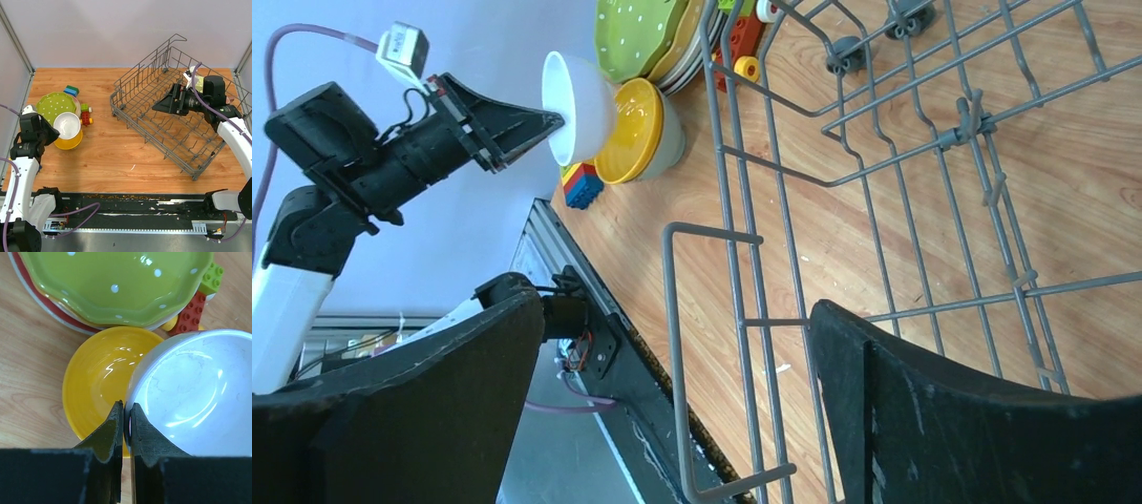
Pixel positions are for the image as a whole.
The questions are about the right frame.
Input: How far to the left or right of where the gripper is pointing is the yellow bowl at pixel x=640, y=126 (cm)? Use signs: + is right.
Output: -5.5
Input: Is the separation between the white bowl at pixel x=580, y=105 and the tool tip below 60 centimetres? Yes or no?
Output: yes
Input: What's the camera depth reading for the yellow bowl at pixel x=640, y=126 (cm)?
Output: 52.4
